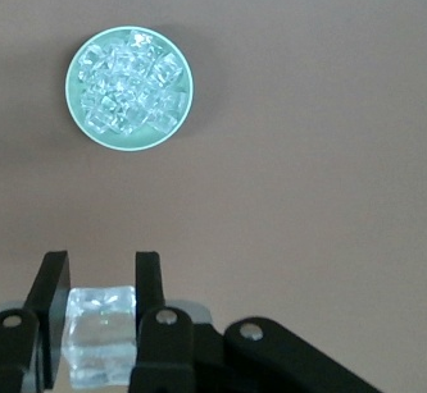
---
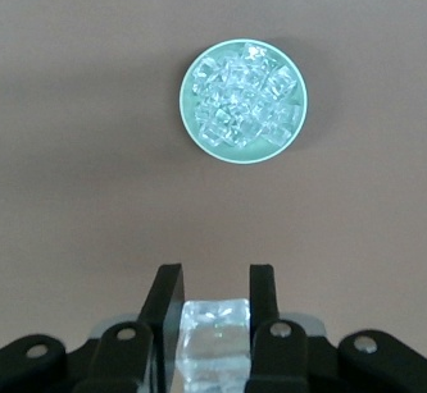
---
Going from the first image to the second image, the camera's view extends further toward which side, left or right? left
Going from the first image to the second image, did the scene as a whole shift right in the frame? yes
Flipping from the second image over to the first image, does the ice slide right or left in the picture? left
